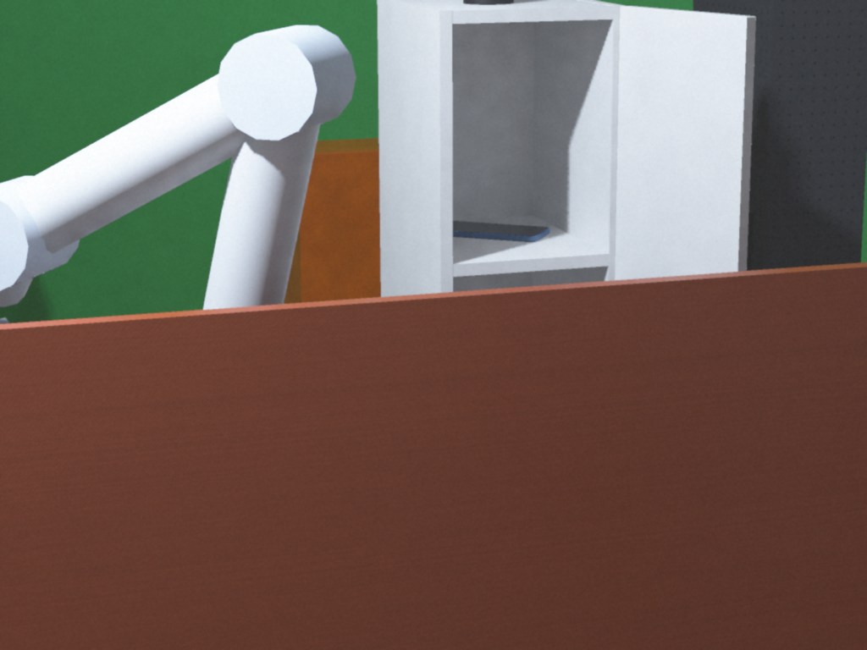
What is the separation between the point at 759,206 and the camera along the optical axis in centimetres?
298.1

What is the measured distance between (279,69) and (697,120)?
58.5 centimetres

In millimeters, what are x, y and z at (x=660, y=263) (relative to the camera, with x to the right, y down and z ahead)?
(279, -75, 2222)

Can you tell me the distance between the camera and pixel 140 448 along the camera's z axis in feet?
5.56

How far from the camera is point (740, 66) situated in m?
2.06

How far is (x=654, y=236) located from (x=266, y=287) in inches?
22.68

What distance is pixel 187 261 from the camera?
5289 mm

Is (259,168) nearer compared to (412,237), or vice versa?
(259,168)

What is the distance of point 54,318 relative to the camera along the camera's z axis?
5466 millimetres

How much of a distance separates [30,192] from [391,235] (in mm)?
674

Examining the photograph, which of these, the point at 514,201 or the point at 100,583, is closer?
the point at 100,583

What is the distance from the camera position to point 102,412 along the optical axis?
5.501 feet

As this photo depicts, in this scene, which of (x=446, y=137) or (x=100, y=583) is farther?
(x=446, y=137)

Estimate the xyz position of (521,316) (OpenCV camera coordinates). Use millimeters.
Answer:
(86, -8, 1776)

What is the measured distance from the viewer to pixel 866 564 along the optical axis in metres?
1.96

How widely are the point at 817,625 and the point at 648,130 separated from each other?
0.63 metres

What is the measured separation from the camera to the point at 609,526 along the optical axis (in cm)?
185.8
